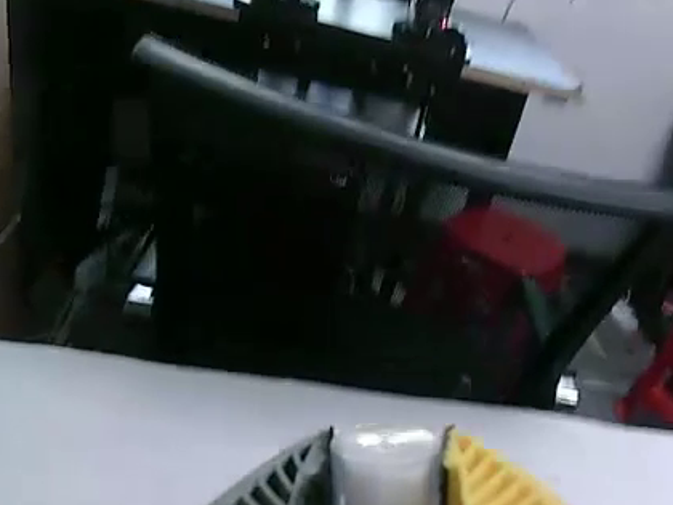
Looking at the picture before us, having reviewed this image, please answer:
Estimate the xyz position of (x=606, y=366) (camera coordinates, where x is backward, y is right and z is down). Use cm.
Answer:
(-202.4, 78.2, 32.9)

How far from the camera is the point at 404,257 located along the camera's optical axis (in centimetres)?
66.1

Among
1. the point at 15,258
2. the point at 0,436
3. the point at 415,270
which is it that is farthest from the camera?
the point at 15,258

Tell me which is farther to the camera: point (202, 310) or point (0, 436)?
point (202, 310)

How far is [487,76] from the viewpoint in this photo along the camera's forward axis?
163.7 cm

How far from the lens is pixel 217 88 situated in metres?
0.524

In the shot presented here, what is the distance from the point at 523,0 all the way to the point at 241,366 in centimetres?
169.7

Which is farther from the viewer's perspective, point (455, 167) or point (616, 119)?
point (616, 119)

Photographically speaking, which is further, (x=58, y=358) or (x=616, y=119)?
(x=616, y=119)

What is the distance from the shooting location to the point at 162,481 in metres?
0.478

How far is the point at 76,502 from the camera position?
0.454 meters

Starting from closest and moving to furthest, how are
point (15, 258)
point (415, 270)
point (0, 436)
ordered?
1. point (0, 436)
2. point (415, 270)
3. point (15, 258)

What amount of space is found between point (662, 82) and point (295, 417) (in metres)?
2.079

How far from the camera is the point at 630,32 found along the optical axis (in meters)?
2.144

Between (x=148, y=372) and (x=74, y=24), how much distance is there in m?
1.419

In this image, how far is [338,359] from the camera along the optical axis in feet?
2.509

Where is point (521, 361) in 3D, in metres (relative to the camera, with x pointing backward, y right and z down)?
(-0.777, 0.203, 0.120)

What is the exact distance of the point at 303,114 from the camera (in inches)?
20.48

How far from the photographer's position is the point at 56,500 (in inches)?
17.84

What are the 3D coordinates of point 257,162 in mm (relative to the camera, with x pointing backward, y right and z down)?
(-601, -63, -72)

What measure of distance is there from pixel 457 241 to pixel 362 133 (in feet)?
0.524

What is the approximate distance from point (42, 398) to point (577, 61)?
2.020 m

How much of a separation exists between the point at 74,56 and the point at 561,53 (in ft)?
4.403
